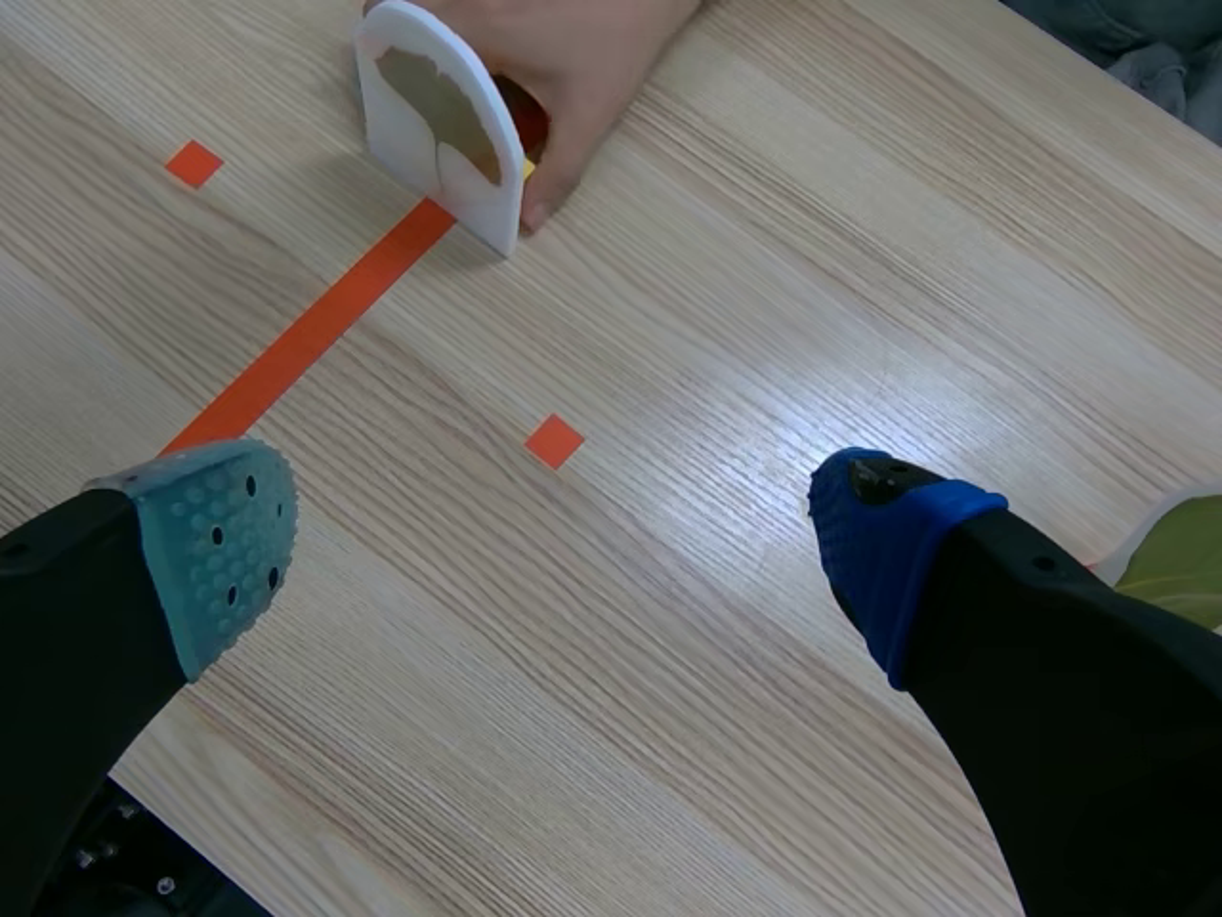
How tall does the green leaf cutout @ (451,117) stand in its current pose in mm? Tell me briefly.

It's 84 millimetres tall.

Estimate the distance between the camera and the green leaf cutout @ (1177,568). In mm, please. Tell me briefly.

I'd say 294 millimetres.

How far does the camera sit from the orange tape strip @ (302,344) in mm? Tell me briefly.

About 339 millimetres from the camera.

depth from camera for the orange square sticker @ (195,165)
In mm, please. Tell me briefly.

Maybe 357 millimetres.

